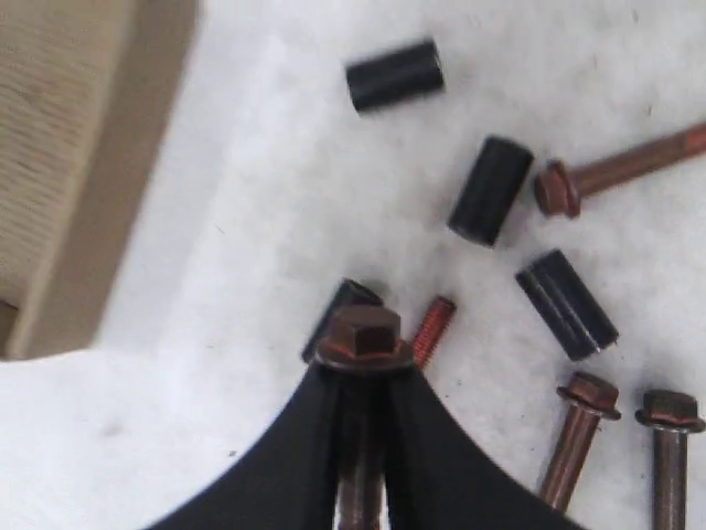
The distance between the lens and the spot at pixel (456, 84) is 23.1 centimetres.
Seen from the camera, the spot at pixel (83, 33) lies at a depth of 27.8 centimetres.
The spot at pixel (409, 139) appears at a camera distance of 23.5 centimetres.
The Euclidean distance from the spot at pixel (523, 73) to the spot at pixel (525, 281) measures 8.6 centimetres.
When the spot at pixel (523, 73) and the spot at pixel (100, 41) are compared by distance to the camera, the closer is the spot at pixel (523, 73).
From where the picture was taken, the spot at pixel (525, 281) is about 20.4 centimetres away.
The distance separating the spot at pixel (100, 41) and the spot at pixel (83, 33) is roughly 1.2 centimetres.
